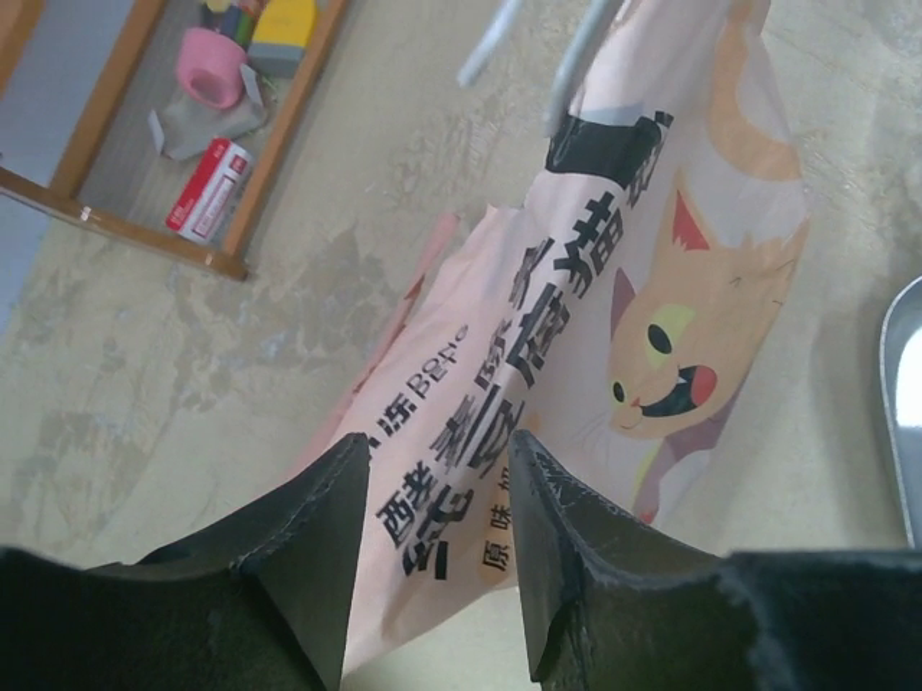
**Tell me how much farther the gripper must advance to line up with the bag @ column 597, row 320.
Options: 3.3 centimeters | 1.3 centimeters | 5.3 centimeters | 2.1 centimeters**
5.3 centimeters

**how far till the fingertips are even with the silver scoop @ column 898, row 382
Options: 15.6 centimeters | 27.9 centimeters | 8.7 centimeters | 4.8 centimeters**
8.7 centimeters

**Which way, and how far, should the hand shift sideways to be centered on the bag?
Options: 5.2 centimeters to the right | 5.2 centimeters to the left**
5.2 centimeters to the right

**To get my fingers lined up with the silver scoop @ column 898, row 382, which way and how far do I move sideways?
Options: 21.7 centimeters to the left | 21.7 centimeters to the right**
21.7 centimeters to the right

